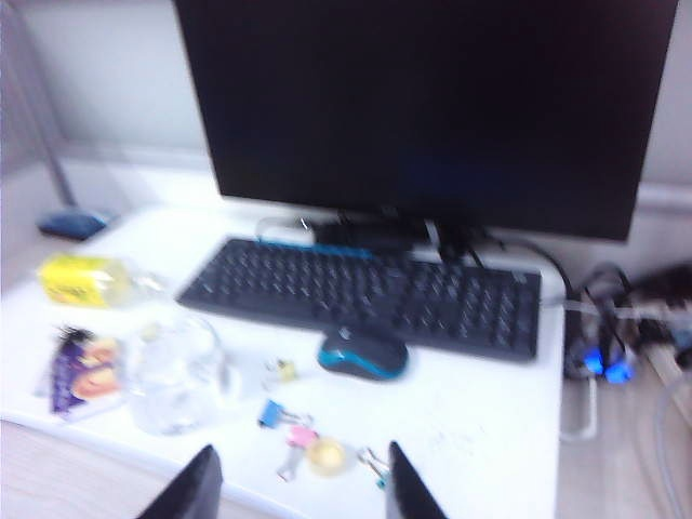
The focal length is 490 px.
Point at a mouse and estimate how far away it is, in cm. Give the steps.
Location: (369, 354)
Opposite edges: (322, 343), (407, 362)
Apparent size = √((407 - 322)² + (362 - 343)²) = 87 px
Physical size ≈ 9.0 cm
Distance = focal length · physical size / apparent size = 490 · 9.0 / 87 = 50.7 cm
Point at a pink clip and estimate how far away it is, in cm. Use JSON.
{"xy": [301, 437], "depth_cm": 44.9}
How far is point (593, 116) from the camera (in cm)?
48.4
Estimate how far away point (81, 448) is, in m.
0.537
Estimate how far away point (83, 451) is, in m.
0.534
